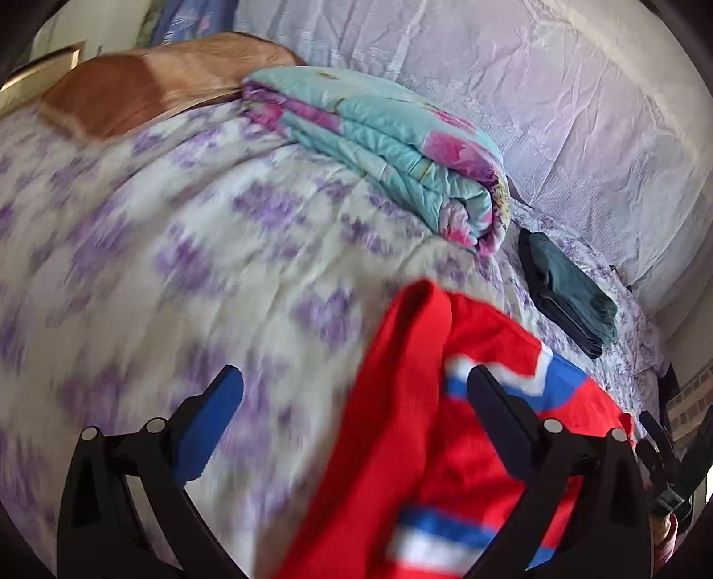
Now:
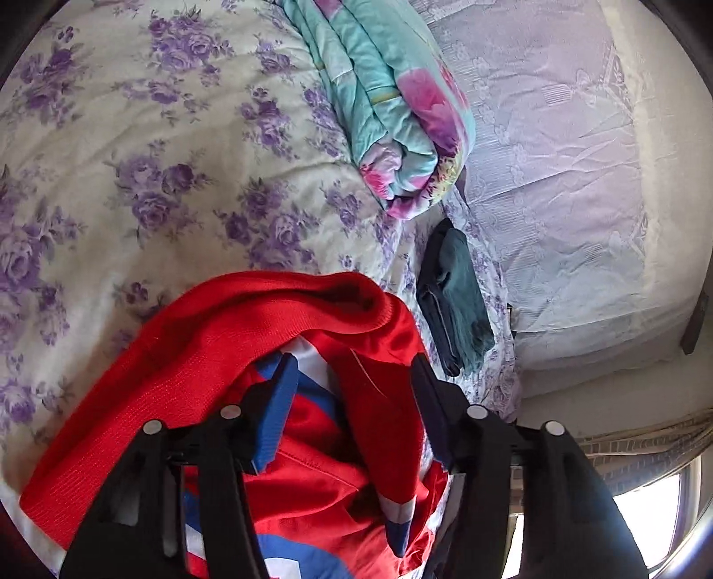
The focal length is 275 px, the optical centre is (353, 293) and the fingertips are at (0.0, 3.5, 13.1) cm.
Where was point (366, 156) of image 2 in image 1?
[440, 222]
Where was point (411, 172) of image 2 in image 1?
[477, 214]
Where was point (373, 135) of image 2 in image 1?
[435, 204]
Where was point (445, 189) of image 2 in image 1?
[508, 210]
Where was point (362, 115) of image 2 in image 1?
[418, 193]
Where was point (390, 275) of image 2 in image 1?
[508, 301]
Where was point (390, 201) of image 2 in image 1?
[476, 245]
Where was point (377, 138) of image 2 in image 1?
[439, 204]
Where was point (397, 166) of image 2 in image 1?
[466, 216]
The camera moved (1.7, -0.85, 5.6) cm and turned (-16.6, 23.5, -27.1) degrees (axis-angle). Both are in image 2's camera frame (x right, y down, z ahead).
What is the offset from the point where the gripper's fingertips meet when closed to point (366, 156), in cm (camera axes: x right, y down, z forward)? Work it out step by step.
Match in image 1: (440, 222)
Lens distortion: small
Without the rotation = (440, 222) rotated by (16.6, -23.5, 27.1) degrees = (373, 163)
Parallax in x = 373 - 366 = 7 px, too small to triangulate
Depth ≈ 25.4 cm
Right of the camera ≈ 1.2 cm
Down from the camera ≈ -13.9 cm
Offset = (right, down, depth) - fingertips = (1.2, -13.9, 25.4) - (0.0, 3.5, 13.1) = (1.2, -17.4, 12.3) cm
Is that point where the fingertips would close? no
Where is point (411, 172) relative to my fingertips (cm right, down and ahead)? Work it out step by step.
Match in image 1: (477, 214)
Lens distortion: too large to triangulate
Depth ≈ 26.5 cm
Right of the camera ≈ 6.0 cm
Down from the camera ≈ -12.7 cm
Offset = (right, down, depth) - fingertips = (6.0, -12.7, 26.5) - (0.0, 3.5, 13.1) = (6.0, -16.2, 13.4) cm
Is that point where the fingertips would close? no
